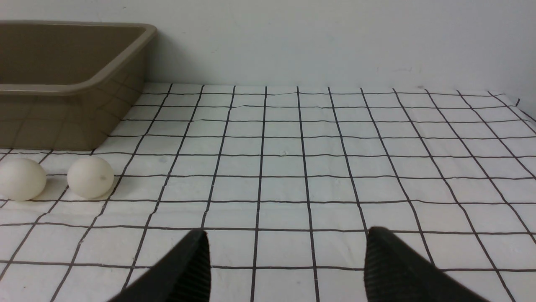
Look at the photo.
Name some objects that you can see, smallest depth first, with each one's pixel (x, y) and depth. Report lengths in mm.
1. white ball: [21, 179]; 346 mm
2. white ball: [89, 177]; 355 mm
3. brown bin: [35, 35]; 539 mm

